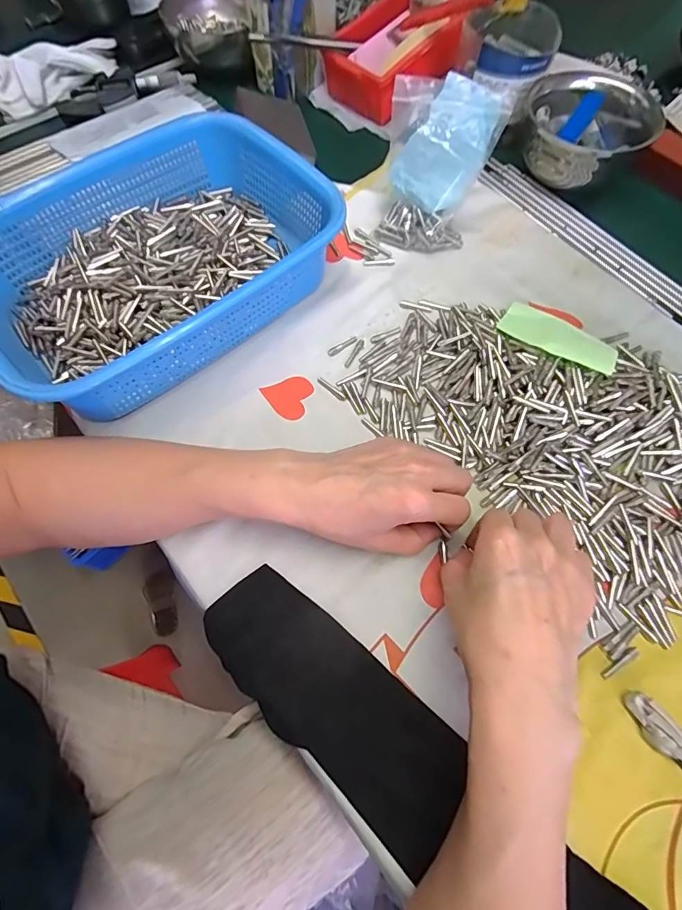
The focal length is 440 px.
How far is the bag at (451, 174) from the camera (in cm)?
38.6
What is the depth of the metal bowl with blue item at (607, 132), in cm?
43.8
